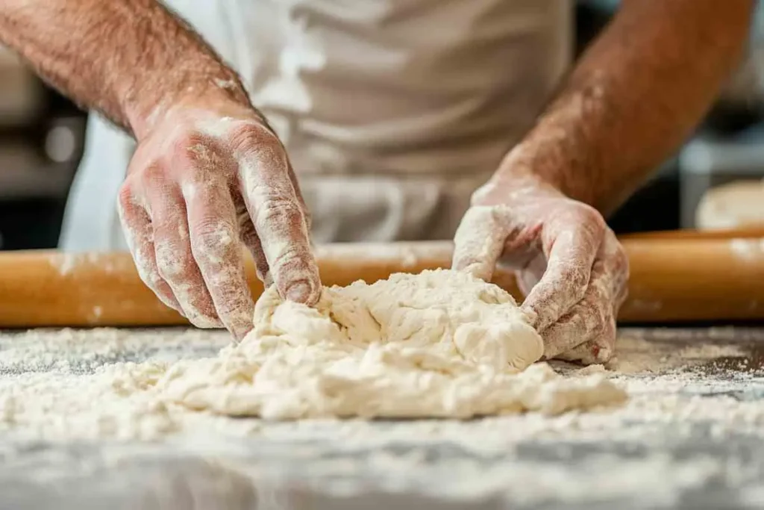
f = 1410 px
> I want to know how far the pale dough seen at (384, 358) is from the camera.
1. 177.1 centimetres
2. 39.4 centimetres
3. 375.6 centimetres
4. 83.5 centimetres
4
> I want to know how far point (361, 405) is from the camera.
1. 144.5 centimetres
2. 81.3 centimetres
2
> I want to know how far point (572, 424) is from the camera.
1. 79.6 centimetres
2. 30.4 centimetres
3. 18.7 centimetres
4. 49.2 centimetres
1
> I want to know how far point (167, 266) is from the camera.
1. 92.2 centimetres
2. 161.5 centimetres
1
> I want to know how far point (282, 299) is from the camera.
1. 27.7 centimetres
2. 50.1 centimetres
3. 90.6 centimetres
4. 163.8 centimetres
3
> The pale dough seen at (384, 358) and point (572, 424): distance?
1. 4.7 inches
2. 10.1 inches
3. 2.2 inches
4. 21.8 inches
1
